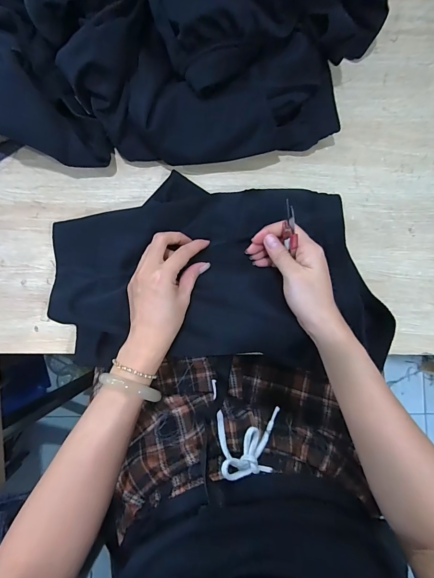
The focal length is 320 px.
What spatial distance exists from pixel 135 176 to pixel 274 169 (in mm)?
185

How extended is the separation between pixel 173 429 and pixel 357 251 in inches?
13.16

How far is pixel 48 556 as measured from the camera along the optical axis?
0.28 meters

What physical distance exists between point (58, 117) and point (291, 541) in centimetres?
49.5

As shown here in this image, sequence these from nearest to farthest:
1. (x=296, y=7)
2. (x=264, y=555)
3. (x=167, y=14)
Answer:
(x=264, y=555)
(x=167, y=14)
(x=296, y=7)

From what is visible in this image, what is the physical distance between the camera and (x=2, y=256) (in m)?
0.41

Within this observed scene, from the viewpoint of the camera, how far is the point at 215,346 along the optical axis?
0.41 meters

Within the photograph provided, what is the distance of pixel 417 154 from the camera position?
44.0 centimetres

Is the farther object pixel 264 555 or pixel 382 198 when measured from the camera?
pixel 382 198

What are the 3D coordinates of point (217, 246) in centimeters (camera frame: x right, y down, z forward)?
(0.0, -5.4, 40.3)

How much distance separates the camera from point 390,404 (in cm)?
32.4

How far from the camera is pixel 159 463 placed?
1.208ft

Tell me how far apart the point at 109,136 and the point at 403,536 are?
0.53 metres

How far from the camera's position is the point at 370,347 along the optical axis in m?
0.38

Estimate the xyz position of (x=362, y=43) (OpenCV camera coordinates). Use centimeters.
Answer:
(19.4, -32.7, 42.8)

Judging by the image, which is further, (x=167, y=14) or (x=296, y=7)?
(x=296, y=7)

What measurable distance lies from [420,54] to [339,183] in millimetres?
222

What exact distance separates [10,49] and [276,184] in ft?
1.13

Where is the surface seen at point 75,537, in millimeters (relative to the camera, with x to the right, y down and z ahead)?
(-127, 223, 291)

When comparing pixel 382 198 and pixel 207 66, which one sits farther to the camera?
pixel 382 198

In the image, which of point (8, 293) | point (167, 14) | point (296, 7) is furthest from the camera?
point (8, 293)

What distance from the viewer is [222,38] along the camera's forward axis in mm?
331

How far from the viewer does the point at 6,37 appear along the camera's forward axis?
1.211 ft
